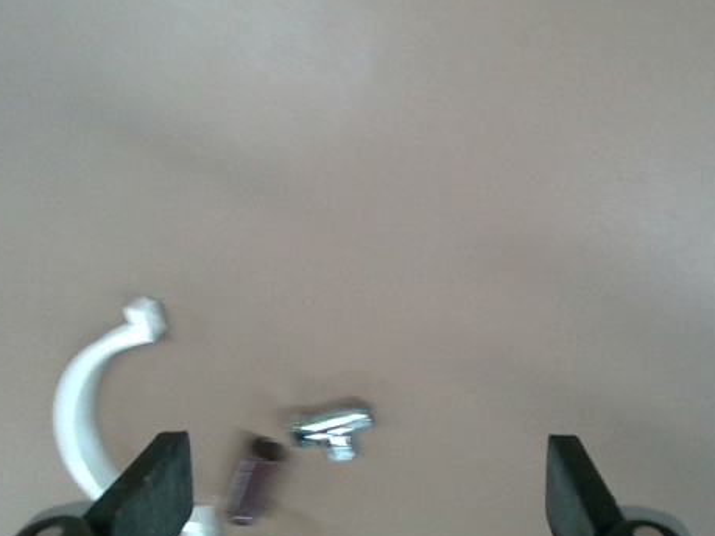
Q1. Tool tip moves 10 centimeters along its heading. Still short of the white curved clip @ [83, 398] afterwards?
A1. Yes.

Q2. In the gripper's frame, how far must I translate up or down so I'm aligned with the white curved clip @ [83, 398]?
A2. 8.7 centimeters down.

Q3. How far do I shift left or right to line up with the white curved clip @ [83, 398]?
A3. 24.3 centimeters left.

